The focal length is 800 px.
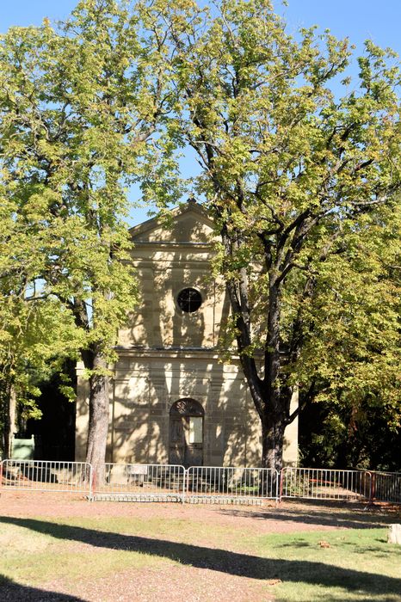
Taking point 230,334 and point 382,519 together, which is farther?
point 230,334

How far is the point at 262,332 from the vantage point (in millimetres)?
29719

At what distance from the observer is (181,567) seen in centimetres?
1248

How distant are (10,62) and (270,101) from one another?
8.19m

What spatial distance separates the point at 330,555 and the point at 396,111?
604 inches

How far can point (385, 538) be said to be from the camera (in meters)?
15.4

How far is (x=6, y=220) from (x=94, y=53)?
6.74 meters

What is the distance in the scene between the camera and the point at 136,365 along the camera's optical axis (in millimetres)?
30250

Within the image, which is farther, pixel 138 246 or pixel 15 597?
pixel 138 246

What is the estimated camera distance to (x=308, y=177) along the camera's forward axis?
23016 mm

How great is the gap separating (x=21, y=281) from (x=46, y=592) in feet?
44.9

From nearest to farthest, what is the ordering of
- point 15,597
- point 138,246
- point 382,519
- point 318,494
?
point 15,597, point 382,519, point 318,494, point 138,246

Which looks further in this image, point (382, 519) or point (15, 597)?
point (382, 519)

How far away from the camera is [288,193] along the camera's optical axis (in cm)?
2284

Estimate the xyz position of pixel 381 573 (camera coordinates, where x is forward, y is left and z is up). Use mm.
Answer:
(11992, -2717, -4086)

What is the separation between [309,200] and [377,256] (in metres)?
2.64

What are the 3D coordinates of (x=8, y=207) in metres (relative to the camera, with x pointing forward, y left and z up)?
(22.91, 5.51, 2.68)

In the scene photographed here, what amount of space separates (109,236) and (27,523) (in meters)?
9.97

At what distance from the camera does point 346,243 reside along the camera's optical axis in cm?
2478

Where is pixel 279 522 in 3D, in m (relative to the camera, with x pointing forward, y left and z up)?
(18.88, -1.86, -5.23)

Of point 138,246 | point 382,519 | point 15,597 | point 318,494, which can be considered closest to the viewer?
point 15,597

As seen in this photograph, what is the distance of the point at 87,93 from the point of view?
24625 mm

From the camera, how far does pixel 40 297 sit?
2388 centimetres
